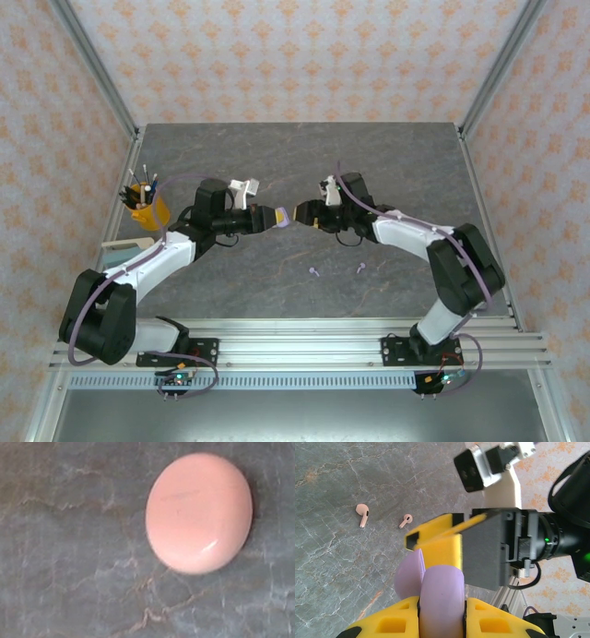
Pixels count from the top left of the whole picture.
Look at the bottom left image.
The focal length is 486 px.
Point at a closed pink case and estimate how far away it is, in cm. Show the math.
Location: (199, 513)
Opposite edges: (199, 453), (199, 574)
Size in the image = 574 - 453 = 121 px
Physical size ≈ 4.8 cm
Distance from the camera = focal length * physical size / size in the image = 486 * 4.8 / 121 = 19.3 cm
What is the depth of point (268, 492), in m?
0.189
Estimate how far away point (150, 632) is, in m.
0.236
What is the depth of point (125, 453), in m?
0.256
